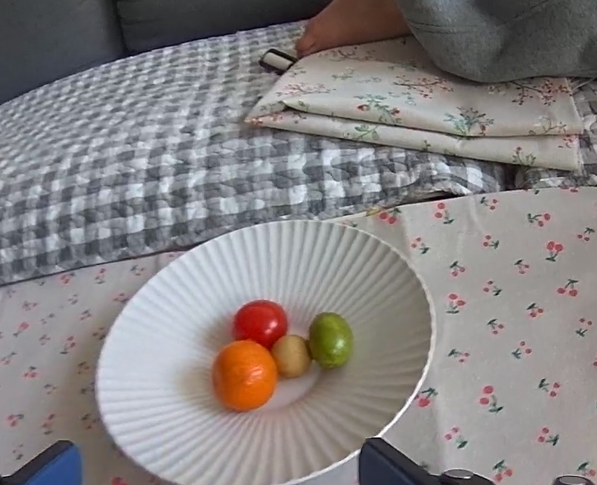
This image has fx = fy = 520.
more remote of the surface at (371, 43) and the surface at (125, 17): The surface at (125, 17).
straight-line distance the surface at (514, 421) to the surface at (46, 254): 446 mm.
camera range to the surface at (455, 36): 465 mm.
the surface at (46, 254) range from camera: 486 mm.
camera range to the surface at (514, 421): 273 mm.
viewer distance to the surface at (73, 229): 484 mm.
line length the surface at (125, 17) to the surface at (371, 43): 530 mm.
